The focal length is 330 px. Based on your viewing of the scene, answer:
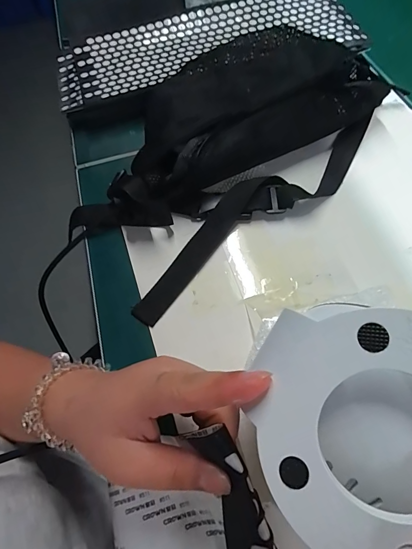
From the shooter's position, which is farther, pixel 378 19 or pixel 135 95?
pixel 378 19

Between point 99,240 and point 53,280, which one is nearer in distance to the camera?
point 99,240

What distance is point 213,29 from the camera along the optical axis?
1.408ft

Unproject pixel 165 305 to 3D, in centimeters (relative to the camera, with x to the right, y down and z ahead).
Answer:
(-3.5, 2.7, 28.1)

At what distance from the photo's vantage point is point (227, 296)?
28.1 cm

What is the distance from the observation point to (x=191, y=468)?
163 mm

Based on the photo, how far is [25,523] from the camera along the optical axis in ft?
0.69

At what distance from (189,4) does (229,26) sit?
2.37 inches

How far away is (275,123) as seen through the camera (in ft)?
1.08

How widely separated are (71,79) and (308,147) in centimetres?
30.9

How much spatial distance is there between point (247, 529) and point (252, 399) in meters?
0.07

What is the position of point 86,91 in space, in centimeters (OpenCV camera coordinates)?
(-14.5, -22.2, 39.7)

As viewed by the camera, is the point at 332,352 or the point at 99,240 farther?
the point at 99,240

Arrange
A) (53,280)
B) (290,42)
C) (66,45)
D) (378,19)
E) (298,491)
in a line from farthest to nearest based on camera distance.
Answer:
(378,19), (66,45), (53,280), (290,42), (298,491)

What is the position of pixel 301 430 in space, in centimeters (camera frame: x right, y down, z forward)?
(3.6, 5.9, 12.4)

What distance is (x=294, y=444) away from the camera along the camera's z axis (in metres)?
0.12

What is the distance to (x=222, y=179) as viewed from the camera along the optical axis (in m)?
0.33

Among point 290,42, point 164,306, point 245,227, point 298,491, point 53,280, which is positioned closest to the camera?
point 298,491

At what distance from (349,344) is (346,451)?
4.6cm

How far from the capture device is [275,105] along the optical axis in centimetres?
32.7

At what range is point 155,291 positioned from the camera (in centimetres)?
28.9

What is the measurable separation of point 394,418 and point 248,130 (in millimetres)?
279

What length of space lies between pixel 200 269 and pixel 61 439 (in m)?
0.17
